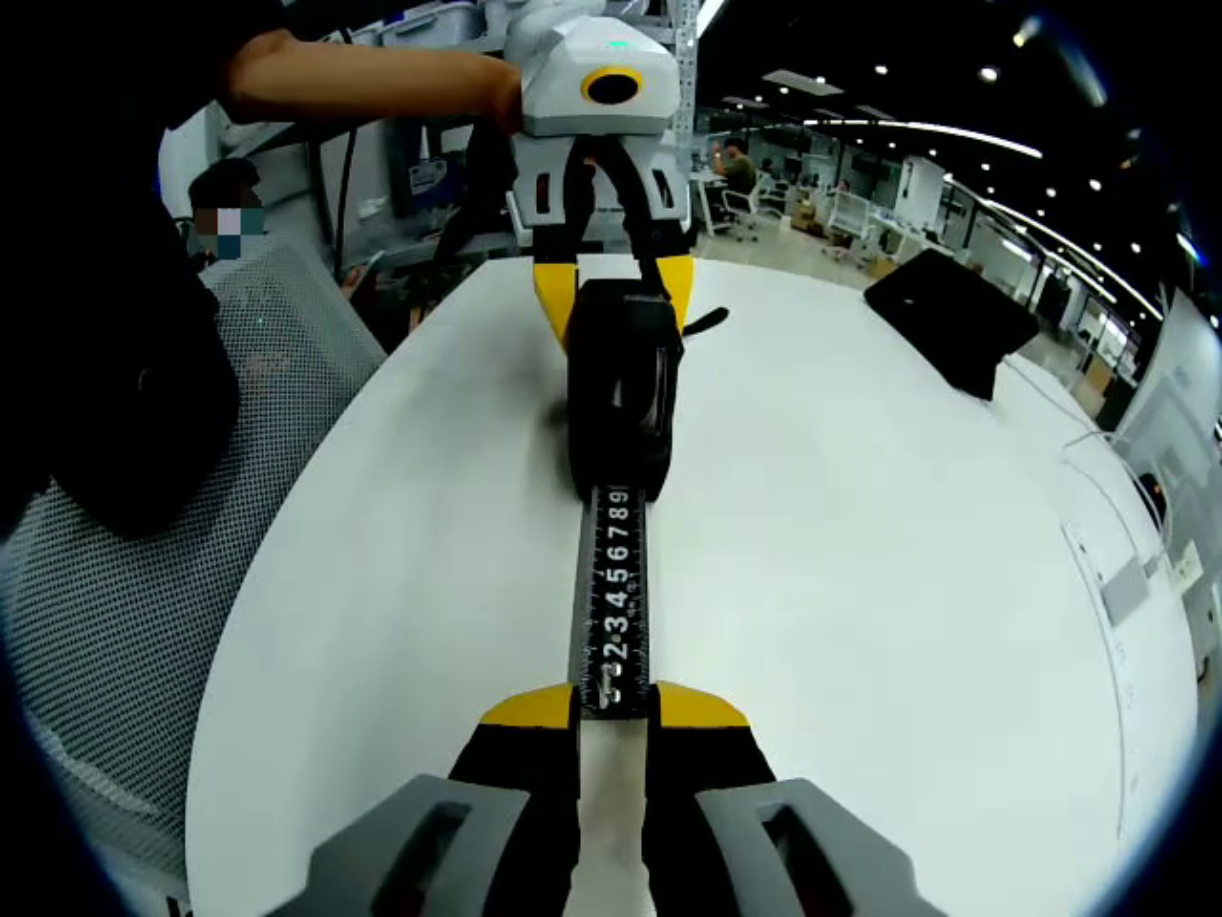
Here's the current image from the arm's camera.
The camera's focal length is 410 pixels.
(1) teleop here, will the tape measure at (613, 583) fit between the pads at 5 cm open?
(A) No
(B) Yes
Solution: B
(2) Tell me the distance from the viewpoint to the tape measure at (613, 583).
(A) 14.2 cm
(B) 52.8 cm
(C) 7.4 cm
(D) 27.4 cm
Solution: A
